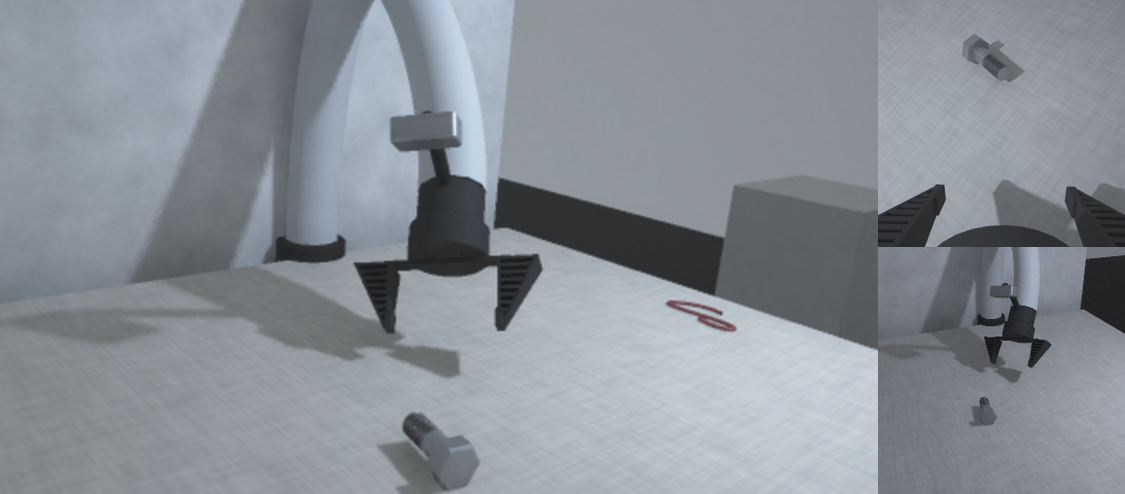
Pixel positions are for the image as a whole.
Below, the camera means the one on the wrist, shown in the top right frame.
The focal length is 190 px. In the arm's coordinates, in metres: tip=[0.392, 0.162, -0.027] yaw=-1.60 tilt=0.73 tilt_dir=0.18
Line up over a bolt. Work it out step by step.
Bolt: at (984, 57)
Where the gripper would land if it went straight down: (1012, 196)
Gap right in the image ≈ -0.031 m
Gap up in the image ≈ 0.154 m
Image right, in the arm's axes = (cos(yaw), sin(yaw)) = (cos(-1.60), sin(-1.60)) = (-0.029, -1.000)
Image up, in the arm's axes = (-sin(yaw), cos(yaw)) = (1.000, -0.029)
Move = gap right × image right + gap up × image up = -0.031 × (-0.029, -1.000) + 0.154 × (1.000, -0.029) = (0.155, 0.027) m
Target = tip + move = (0.392, 0.162) + (0.155, 0.027) = (0.547, 0.189) m
Distance to move = √(0.155² + 0.027²) = 0.157 m
Lined up already (within 0.02 m)? 0.157 ≥ 0.02, so no
